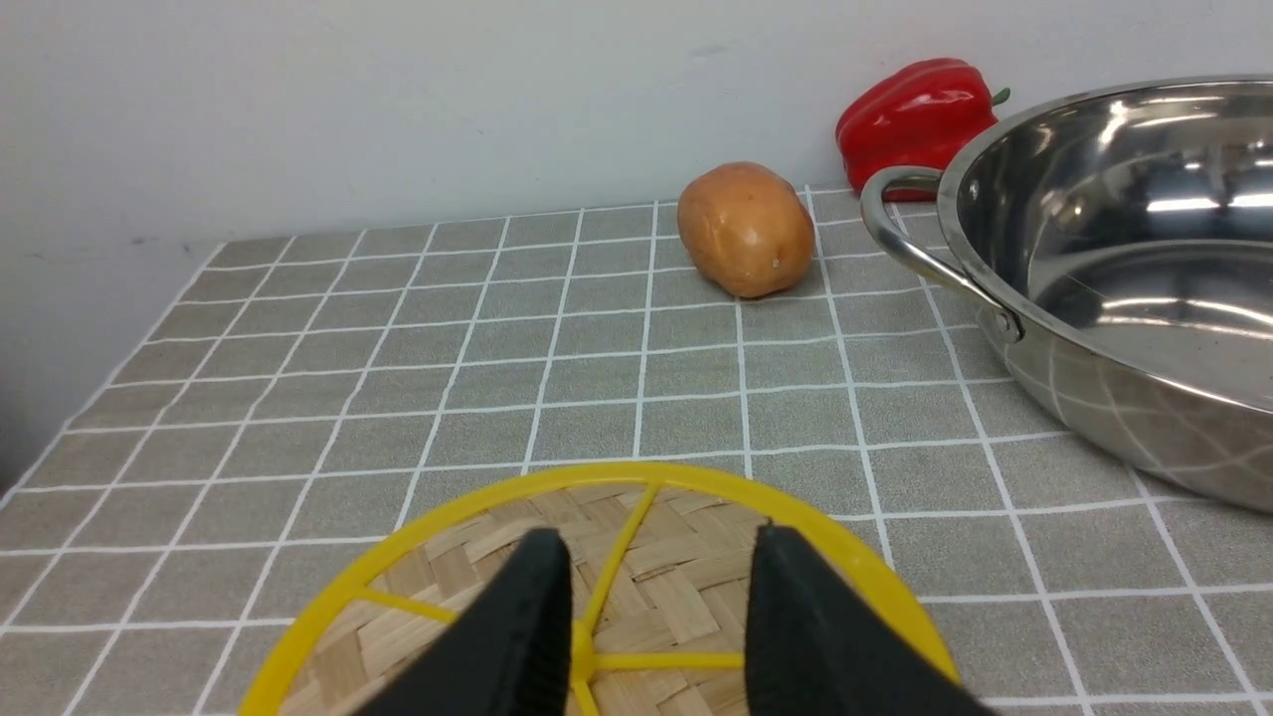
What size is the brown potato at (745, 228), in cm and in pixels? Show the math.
True span: about 7.2 cm
Opposite edges: (715, 169), (778, 291)
Span in pixels = sqrt((778 - 715)^2 + (291 - 169)^2) = 137 px
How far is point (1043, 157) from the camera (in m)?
0.414
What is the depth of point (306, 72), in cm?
53.8
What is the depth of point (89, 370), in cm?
70.2
